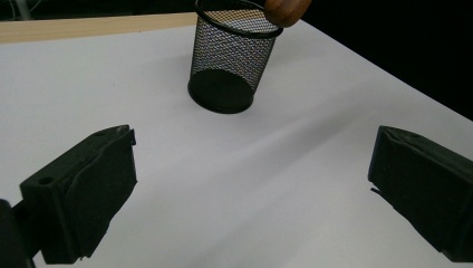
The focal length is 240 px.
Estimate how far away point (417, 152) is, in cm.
7.1
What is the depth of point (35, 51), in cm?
27.3
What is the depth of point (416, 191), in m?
0.07
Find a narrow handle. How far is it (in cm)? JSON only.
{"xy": [285, 11], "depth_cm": 17.8}
